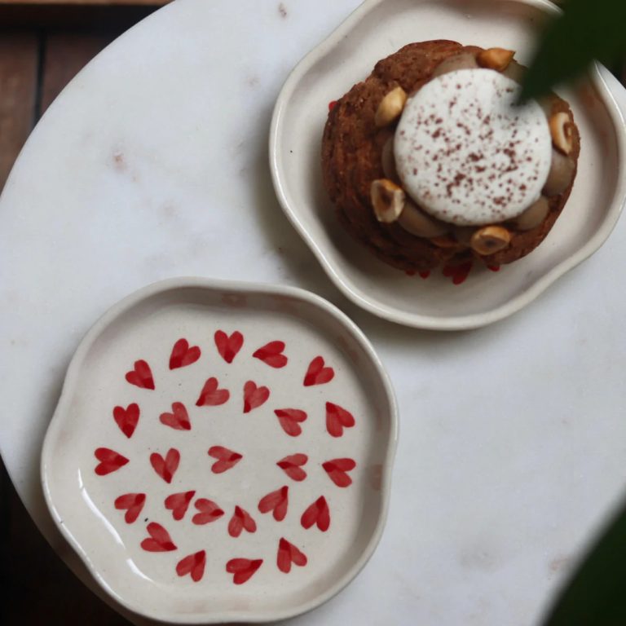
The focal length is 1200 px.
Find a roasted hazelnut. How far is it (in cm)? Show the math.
Position in the image: (490, 240)
Edges: (470, 244), (510, 234)
Size in the image = √((510 - 470)² + (244 - 234)²) = 41 px
True size ≈ 1.3 cm
Depth = focal length × true size / size in the image = 1200 × 1.3 / 41 = 38.0 cm
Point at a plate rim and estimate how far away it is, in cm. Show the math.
Position in the image: (232, 288)
Edges: (120, 301), (335, 594)
Size in the image = √((335 - 120)² + (594 - 301)²) = 363 px
True size ≈ 11.8 cm
Depth = focal length × true size / size in the image = 1200 × 11.8 / 363 = 39.0 cm
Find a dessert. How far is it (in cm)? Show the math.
Position in the image: (447, 157)
Edges: (322, 150), (574, 167)
Size in the image = √((574 - 322)² + (167 - 150)²) = 253 px
True size ≈ 8.0 cm
Depth = focal length × true size / size in the image = 1200 × 8.0 / 253 = 37.9 cm
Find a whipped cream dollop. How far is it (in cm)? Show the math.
Position in the image: (472, 148)
Edges: (413, 96), (532, 202)
Size in the image = √((532 - 413)² + (202 - 96)²) = 159 px
True size ≈ 5.0 cm
Depth = focal length × true size / size in the image = 1200 × 5.0 / 159 = 37.7 cm
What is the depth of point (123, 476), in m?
0.402
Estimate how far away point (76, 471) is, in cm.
39.9
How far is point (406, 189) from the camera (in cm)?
37.7
